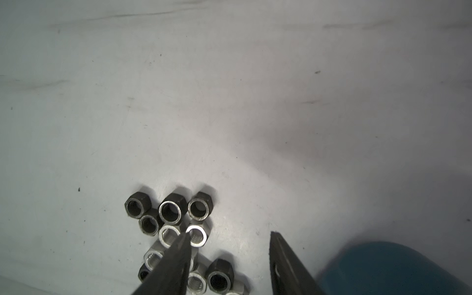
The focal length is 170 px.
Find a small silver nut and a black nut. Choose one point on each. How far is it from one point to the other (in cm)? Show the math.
Small silver nut: at (199, 228), depth ≈ 15.3 cm
Black nut: at (138, 202), depth ≈ 15.6 cm
Offset across the image ≈ 6.2 cm
Depth offset = 15.6 - 15.3 = 0.3 cm
Straight-line distance = √(offset across the image² + depth offset²) = √(6.2² + 0.3²) = 6.2 cm
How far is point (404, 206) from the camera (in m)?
0.134
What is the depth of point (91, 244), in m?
0.185
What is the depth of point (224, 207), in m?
0.157
